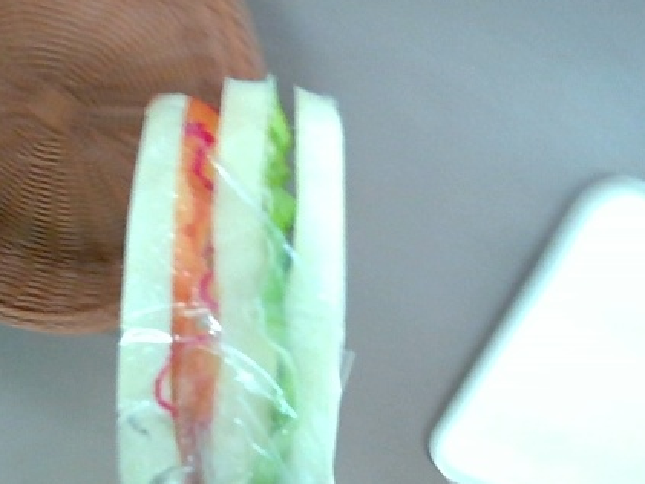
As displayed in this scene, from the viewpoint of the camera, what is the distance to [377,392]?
1.504ft

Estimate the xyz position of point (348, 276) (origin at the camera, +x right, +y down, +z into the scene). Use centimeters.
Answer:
(1.9, 2.6, 43.8)

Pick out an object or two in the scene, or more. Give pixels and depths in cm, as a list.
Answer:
- tray (625,423): 44.9 cm
- sandwich (232,360): 10.5 cm
- basket (11,114): 41.9 cm

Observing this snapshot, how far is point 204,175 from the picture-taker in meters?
0.12

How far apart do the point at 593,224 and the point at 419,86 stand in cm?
15.5

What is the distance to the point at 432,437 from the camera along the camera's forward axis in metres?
0.46

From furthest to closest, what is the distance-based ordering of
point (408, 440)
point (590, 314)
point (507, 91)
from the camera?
1. point (408, 440)
2. point (590, 314)
3. point (507, 91)

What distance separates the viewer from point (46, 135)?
0.42 meters

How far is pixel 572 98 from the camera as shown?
400mm

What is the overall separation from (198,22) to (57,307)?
0.693 feet

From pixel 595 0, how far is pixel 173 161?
0.36 metres

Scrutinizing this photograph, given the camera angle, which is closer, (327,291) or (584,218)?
(327,291)

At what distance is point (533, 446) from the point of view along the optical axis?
458mm

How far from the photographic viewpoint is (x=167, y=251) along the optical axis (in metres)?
0.11

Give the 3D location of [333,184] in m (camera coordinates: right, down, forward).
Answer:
(0.002, -0.012, 0.123)

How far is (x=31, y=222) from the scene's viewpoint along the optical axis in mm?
430

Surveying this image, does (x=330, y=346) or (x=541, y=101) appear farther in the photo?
(x=541, y=101)

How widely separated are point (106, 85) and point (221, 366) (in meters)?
0.36
